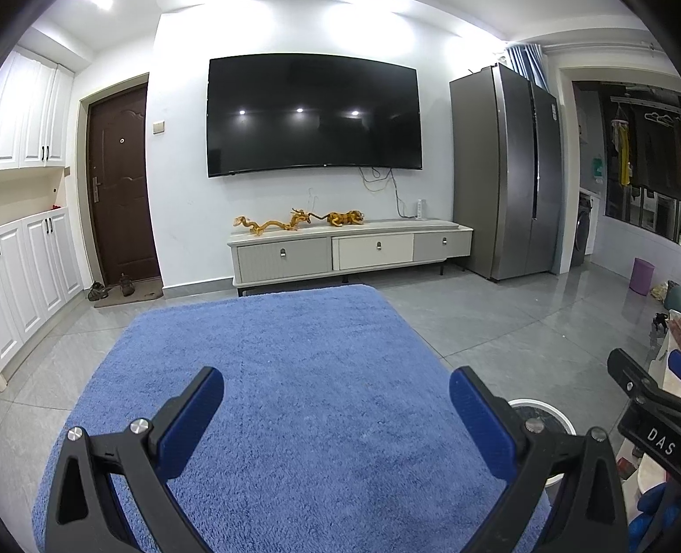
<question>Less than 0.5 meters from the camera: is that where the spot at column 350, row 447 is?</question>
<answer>Yep</answer>
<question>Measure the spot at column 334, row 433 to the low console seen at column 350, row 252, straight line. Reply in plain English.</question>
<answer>~1.54 meters</answer>
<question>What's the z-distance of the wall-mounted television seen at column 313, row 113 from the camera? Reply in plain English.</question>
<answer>I'd say 1.59 meters.</answer>
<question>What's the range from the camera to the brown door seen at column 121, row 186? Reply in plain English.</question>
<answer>I'd estimate 1.81 meters.</answer>
